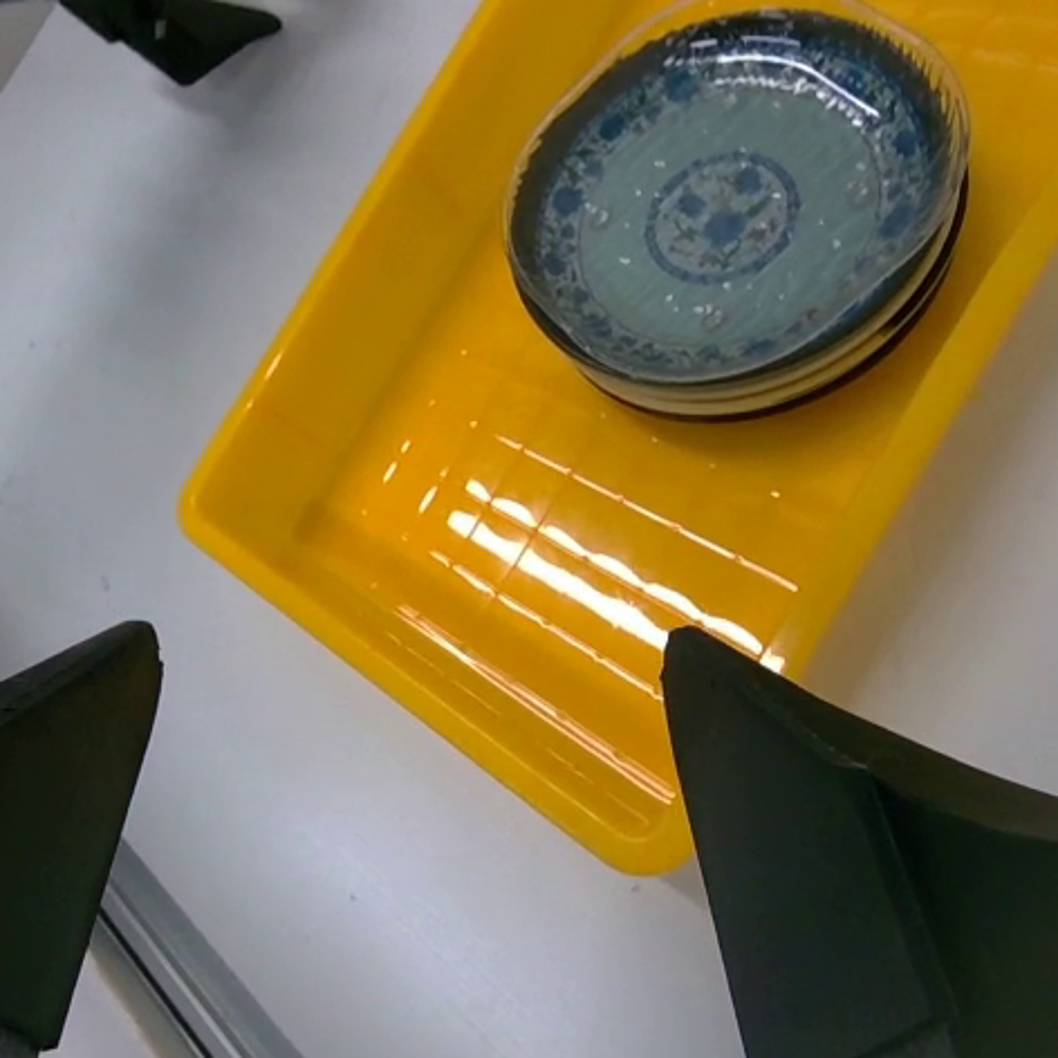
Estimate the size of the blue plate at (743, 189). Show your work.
Real size ≈ 15.0 cm
Edge pixels: (567, 351), (898, 46)
Apparent size = √((898 − 567)² + (351 − 46)²) = 450 px
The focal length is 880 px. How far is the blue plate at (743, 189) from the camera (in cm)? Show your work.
Depth = focal length × real size ÷ apparent size = 880 × 15.0 ÷ 450 = 29.3 cm
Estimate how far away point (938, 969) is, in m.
0.07
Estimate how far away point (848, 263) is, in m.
0.29
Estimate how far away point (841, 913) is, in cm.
8.3
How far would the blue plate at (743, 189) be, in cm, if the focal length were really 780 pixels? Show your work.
Depth = focal length × real size ÷ apparent size = 780 × 15.0 ÷ 450 = 26.0 cm
